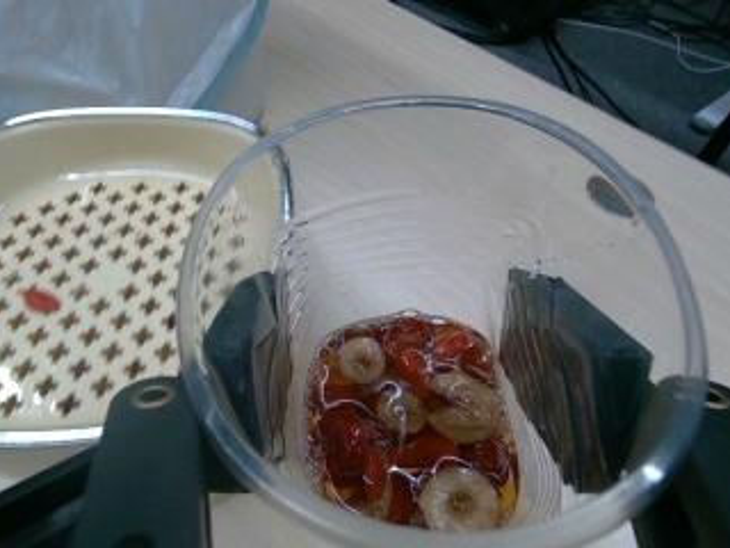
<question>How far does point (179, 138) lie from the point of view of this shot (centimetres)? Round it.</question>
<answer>Somewhere near 22 cm.</answer>
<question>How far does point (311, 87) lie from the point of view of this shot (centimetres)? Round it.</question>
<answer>Somewhere near 45 cm.</answer>
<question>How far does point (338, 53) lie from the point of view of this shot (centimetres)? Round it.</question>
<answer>Somewhere near 48 cm.</answer>
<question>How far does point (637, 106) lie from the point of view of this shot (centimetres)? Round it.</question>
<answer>Somewhere near 152 cm.</answer>
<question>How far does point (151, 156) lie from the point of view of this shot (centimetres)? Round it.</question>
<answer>Somewhere near 22 cm.</answer>
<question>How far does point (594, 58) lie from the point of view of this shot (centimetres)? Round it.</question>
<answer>Somewhere near 167 cm.</answer>
